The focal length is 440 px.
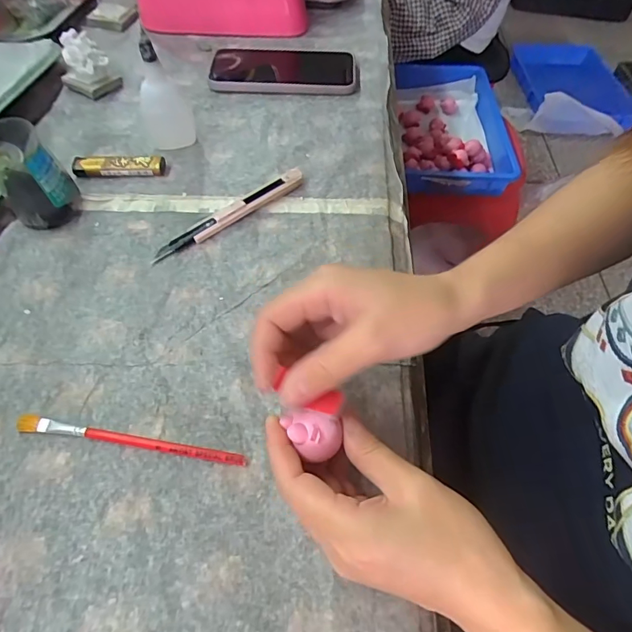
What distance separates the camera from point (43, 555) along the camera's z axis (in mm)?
240

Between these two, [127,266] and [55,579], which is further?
[127,266]

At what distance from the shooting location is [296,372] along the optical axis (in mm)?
215

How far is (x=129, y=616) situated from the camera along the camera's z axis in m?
0.225

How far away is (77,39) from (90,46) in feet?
0.040

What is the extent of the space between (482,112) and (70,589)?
1017mm

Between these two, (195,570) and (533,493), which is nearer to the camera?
(195,570)

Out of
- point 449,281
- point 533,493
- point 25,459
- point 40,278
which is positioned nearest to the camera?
point 449,281

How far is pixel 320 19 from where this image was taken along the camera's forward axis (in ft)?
1.877

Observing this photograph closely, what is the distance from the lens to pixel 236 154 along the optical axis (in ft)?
1.382

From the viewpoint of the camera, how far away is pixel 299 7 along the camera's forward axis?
569 millimetres

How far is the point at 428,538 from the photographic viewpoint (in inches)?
7.46

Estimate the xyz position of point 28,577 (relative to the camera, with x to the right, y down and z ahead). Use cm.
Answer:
(-15.2, 13.8, 23.5)

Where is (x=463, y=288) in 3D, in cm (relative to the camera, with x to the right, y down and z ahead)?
(7.8, -1.5, 22.9)

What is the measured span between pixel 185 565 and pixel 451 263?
3.348ft

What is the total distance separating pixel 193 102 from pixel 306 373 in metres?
0.377

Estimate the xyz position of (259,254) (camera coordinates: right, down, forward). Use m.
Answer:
(-0.045, -0.050, 0.352)

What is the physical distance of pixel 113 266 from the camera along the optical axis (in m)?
0.347

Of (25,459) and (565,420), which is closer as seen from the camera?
(25,459)

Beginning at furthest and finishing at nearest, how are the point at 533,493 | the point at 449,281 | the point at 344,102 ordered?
the point at 344,102
the point at 533,493
the point at 449,281

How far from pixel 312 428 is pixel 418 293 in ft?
0.282

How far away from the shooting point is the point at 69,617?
22.5 cm

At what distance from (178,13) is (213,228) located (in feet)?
1.344
